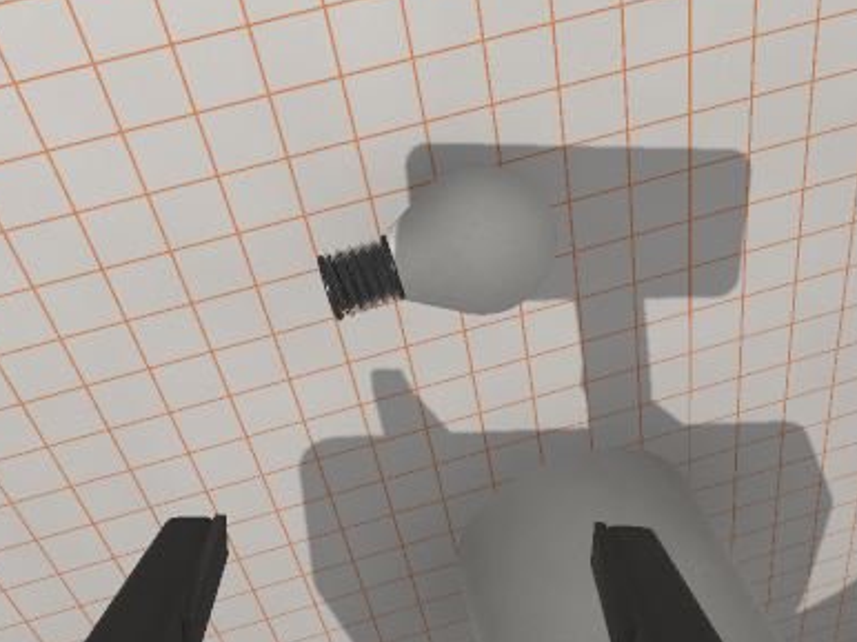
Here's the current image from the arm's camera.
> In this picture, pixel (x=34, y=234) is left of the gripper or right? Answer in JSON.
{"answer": "left"}
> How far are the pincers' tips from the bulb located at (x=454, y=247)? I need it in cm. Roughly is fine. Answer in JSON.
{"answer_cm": 7}
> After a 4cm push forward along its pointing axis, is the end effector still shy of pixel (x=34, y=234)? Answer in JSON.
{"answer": true}
